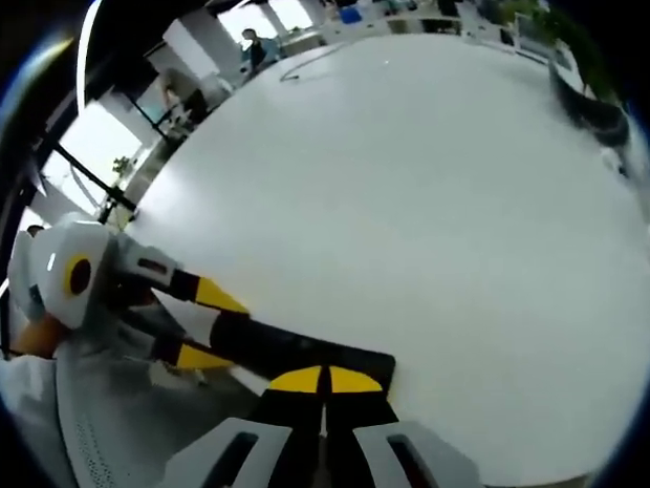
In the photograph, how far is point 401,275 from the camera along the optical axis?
147 mm

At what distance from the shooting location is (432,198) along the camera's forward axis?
0.17m

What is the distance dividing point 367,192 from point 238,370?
0.626 feet

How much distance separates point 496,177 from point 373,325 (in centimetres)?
16.9

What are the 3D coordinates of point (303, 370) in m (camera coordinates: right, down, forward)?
(-0.010, 0.057, 0.089)

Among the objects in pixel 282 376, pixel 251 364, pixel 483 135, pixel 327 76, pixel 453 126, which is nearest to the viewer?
pixel 282 376

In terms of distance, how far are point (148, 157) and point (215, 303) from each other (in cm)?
256.7

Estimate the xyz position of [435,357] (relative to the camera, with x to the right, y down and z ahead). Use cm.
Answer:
(6.8, 6.8, 11.1)

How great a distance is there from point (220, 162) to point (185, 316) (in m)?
0.29

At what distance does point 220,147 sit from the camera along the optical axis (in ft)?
1.36

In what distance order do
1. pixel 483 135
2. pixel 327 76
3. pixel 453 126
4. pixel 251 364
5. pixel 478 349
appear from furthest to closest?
pixel 327 76, pixel 453 126, pixel 483 135, pixel 251 364, pixel 478 349

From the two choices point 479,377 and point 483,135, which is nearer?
point 479,377

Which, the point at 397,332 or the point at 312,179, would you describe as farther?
the point at 312,179

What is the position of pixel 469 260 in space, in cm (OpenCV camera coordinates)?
(10.0, 1.0, 13.1)

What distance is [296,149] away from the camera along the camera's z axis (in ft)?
0.91

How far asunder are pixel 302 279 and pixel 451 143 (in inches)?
7.92

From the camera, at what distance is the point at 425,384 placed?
10.5 cm

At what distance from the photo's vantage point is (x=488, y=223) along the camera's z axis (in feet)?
0.45

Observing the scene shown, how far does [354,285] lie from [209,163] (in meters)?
0.41

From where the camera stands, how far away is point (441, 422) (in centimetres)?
8.7

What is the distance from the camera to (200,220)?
11.39 inches

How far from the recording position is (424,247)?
14.9 centimetres

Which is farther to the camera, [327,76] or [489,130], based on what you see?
[327,76]
